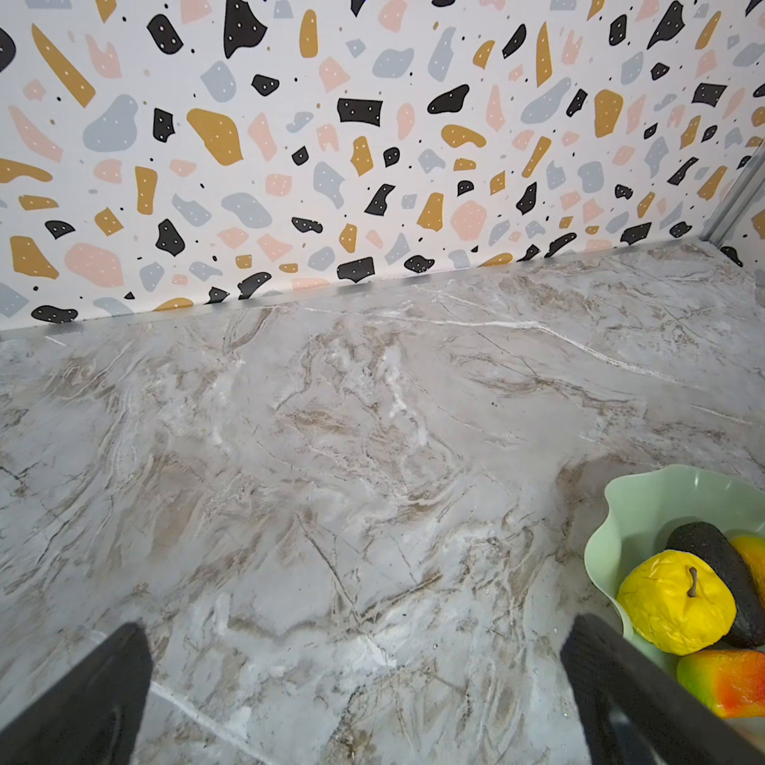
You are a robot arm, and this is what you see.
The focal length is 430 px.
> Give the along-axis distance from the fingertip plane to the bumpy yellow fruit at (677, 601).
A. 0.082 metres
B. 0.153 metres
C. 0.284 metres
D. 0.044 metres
B
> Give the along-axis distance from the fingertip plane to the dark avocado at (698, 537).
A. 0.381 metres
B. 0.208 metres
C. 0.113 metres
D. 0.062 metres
B
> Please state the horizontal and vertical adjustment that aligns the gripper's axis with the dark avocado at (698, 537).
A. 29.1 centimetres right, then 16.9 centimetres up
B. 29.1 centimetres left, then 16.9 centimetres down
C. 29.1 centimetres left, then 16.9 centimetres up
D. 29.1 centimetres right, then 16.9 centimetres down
D
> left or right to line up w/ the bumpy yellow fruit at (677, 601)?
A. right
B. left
A
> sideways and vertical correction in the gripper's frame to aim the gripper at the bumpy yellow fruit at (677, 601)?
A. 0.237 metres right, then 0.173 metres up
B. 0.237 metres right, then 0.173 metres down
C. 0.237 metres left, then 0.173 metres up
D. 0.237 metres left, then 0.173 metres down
B
